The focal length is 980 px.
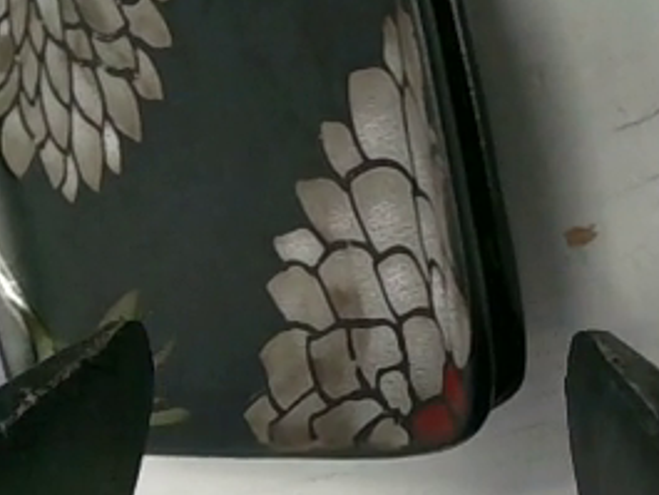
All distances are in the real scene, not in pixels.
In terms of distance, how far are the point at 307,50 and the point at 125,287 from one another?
0.319ft

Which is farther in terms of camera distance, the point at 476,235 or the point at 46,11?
the point at 46,11

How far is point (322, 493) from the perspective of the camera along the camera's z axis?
251 millimetres

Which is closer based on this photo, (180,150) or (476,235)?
(476,235)

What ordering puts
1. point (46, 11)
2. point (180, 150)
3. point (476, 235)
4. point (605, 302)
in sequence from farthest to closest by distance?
point (46, 11), point (180, 150), point (605, 302), point (476, 235)

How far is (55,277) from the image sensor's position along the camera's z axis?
0.271m

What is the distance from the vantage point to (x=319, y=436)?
182 millimetres

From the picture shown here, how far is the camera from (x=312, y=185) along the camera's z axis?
0.181 meters

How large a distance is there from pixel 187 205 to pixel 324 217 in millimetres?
51

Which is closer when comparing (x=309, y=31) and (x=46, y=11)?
(x=309, y=31)

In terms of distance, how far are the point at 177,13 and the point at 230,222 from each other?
0.046m

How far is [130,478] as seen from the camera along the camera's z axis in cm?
14.3

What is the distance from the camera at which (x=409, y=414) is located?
162mm

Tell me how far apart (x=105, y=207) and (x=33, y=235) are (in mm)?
38

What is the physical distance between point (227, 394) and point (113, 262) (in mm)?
59

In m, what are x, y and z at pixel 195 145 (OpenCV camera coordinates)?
(-0.029, -0.022, 0.213)

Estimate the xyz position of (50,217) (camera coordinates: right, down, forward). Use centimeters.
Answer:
(-7.5, -0.8, 27.0)

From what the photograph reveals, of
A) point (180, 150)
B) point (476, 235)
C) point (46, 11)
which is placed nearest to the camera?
point (476, 235)

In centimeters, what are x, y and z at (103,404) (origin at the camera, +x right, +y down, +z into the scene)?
(-2.9, 2.1, 13.0)

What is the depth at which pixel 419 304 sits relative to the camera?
159mm

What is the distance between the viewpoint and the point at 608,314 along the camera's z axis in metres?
0.172

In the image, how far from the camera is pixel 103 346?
134 millimetres

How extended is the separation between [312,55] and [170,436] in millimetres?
100
